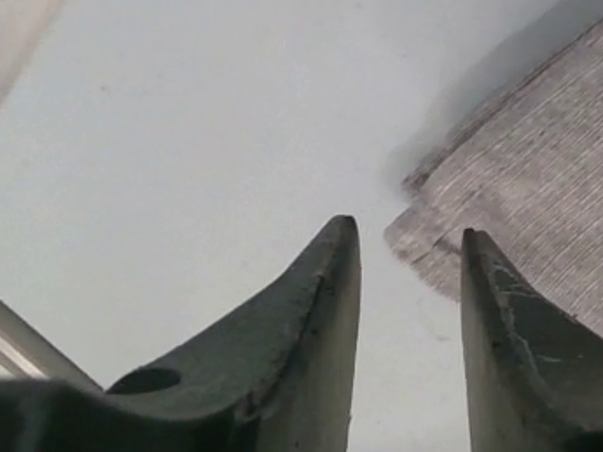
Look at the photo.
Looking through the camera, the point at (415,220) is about 18.6 cm away.
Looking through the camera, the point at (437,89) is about 16.0 cm away.
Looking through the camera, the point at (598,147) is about 15.0 cm away.
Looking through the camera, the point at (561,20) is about 13.8 cm away.
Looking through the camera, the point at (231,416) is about 6.0 cm away.
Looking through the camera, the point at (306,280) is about 11.5 cm away.
